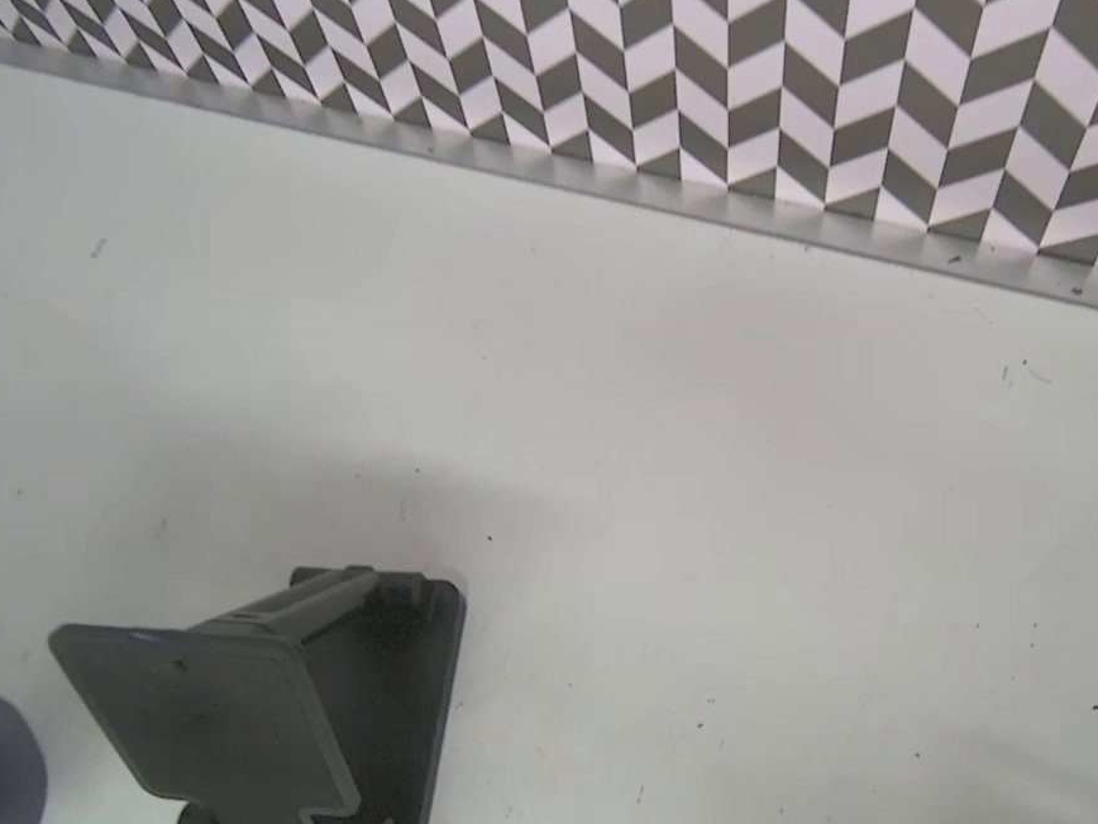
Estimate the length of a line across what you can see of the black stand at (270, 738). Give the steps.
Real span ≈ 10.4 cm
Opposite edges: (105, 733), (439, 745)
Apparent span = √((439 − 105)² + (745 − 733)²) = 334 px
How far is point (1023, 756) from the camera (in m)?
0.278
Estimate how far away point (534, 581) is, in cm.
32.5
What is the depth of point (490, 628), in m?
0.319
